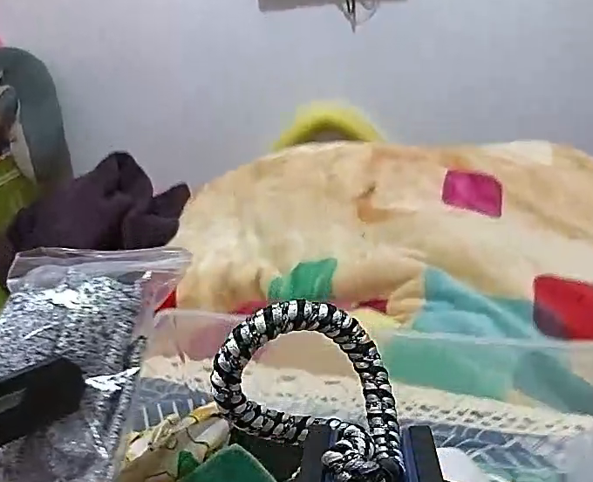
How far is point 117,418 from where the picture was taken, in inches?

Roughly 6.1 inches.

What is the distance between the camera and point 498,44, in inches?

52.4 inches, roughly.

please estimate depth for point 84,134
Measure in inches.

Point 84,134 sits about 67.6 inches away.

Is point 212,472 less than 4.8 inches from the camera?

no

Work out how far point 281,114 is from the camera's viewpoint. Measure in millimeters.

Maybe 1563 millimeters.

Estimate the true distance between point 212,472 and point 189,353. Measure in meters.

0.134 meters

